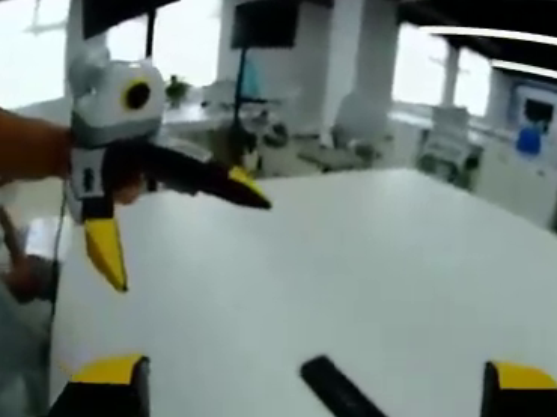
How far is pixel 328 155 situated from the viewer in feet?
7.89

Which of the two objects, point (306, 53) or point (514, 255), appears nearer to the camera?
point (514, 255)

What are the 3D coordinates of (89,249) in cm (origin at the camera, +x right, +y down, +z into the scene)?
(-11.7, 2.5, 17.0)

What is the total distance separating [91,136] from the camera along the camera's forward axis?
0.21 meters

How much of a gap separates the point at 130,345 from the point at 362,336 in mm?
302

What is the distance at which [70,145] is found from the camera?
0.23 metres

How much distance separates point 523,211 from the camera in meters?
2.10

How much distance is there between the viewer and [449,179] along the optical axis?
9.047 ft

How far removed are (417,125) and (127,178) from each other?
322.9cm

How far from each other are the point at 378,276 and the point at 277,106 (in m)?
1.99

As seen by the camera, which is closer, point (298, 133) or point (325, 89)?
point (298, 133)

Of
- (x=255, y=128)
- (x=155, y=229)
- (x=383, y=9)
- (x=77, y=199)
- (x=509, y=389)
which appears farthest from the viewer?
(x=383, y=9)

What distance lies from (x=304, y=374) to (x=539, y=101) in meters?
5.32

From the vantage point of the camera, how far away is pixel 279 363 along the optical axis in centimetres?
34.7

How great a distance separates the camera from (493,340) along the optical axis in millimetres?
361

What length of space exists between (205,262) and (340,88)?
12.755ft

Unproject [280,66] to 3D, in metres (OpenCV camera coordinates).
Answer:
(-0.001, -1.854, 3.895)

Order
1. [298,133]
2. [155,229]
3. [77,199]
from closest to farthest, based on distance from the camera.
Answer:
[77,199]
[155,229]
[298,133]

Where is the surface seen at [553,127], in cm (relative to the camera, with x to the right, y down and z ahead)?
(400.5, -121.6, 328.4)

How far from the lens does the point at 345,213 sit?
75.9 centimetres

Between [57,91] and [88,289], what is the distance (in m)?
3.74

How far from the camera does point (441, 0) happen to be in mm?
3467

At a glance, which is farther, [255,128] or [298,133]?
[298,133]
